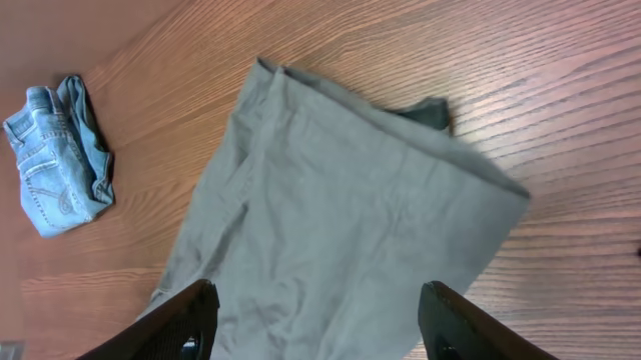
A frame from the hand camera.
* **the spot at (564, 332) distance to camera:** 10.3 inches
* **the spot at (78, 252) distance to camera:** 25.6 inches
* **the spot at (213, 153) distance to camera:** 17.7 inches
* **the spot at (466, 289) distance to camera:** 11.7 inches
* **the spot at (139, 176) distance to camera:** 21.2 inches
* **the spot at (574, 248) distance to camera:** 10.1 inches
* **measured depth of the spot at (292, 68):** 15.0 inches
